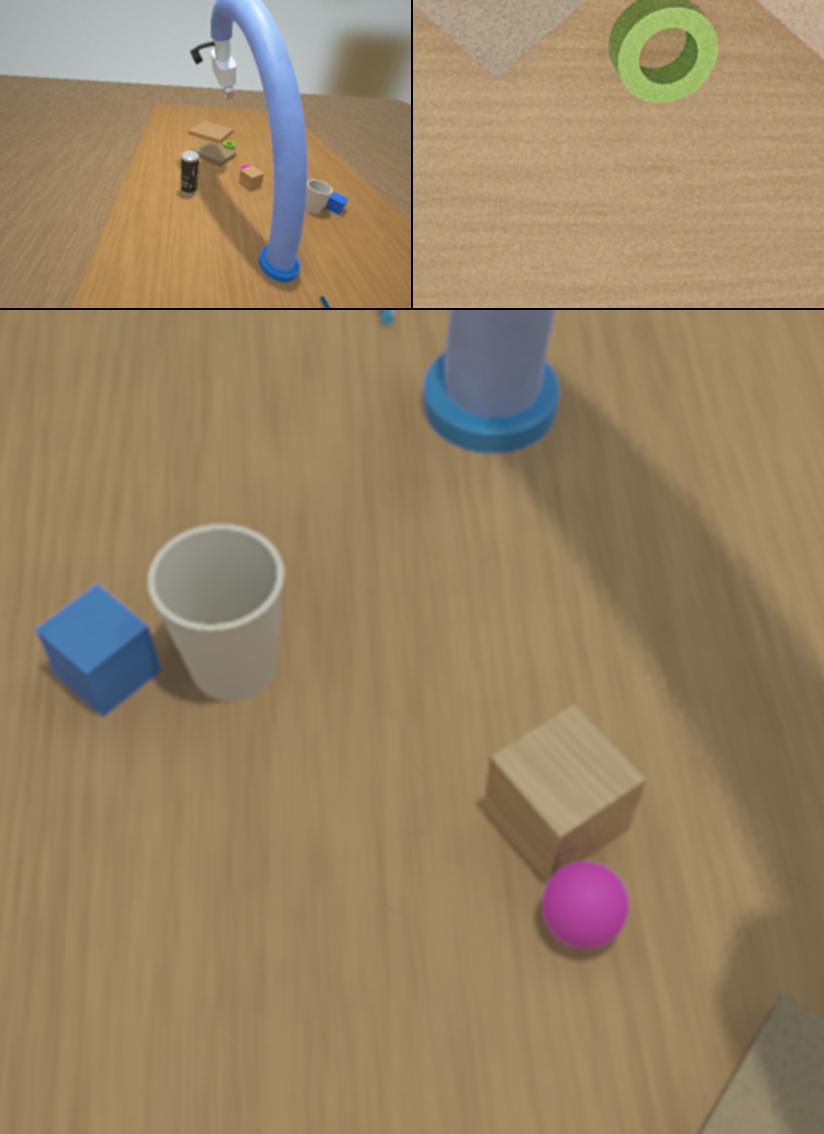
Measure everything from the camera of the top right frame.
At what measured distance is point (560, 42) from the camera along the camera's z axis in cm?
42.0

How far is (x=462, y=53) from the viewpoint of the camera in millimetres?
409

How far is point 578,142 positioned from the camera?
45.6cm

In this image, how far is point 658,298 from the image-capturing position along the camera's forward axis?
53.9cm
